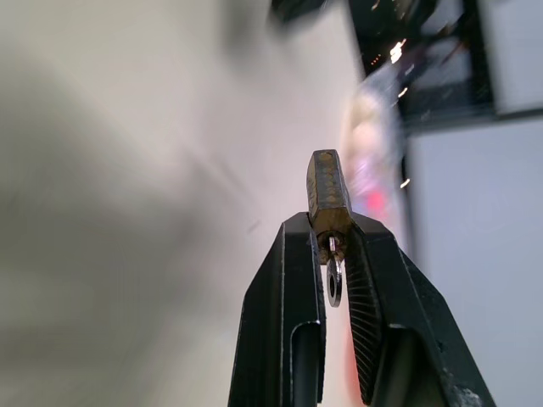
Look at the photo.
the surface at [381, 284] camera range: 64 mm
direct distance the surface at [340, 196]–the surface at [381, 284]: 34 mm
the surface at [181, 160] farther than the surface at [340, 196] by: 71 mm
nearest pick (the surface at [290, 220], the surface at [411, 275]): the surface at [411, 275]
